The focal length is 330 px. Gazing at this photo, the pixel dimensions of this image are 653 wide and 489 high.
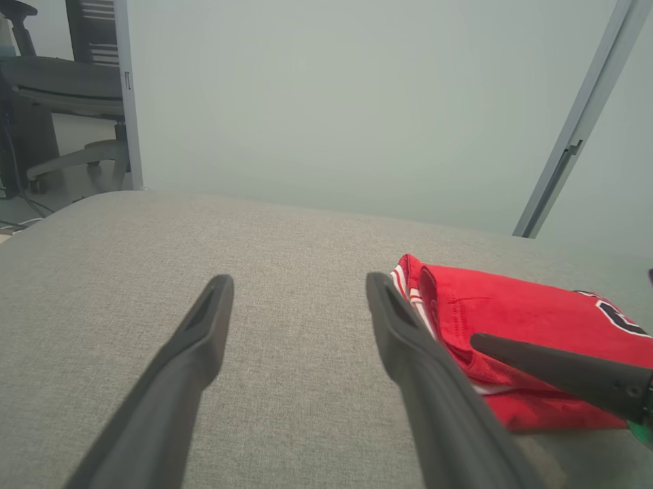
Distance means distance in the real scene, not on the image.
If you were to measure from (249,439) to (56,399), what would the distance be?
5.07 inches

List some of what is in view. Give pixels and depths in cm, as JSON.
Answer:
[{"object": "office chair", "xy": [67, 75], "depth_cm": 90.2}, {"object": "garment", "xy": [523, 320], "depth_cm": 28.3}]

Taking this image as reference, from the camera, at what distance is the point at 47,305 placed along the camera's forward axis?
10.56 inches

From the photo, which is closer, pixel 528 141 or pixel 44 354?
pixel 44 354

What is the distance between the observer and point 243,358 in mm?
253

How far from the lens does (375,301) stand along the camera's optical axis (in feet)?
0.32

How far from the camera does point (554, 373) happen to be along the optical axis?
0.19m

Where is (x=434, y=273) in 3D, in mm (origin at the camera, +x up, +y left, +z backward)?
(-26, -96, -306)

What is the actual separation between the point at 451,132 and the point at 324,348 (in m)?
0.65

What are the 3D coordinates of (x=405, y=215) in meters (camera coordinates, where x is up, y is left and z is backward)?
(0.070, -0.196, -0.853)

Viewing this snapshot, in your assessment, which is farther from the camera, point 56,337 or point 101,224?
point 101,224

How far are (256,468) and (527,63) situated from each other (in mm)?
833

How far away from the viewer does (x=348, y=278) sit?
1.185 feet

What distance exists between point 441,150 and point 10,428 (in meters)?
0.81

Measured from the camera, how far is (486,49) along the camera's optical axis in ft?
2.21

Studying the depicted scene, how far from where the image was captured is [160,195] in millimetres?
508

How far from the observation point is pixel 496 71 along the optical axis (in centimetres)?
69.4

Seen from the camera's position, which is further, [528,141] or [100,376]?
[528,141]
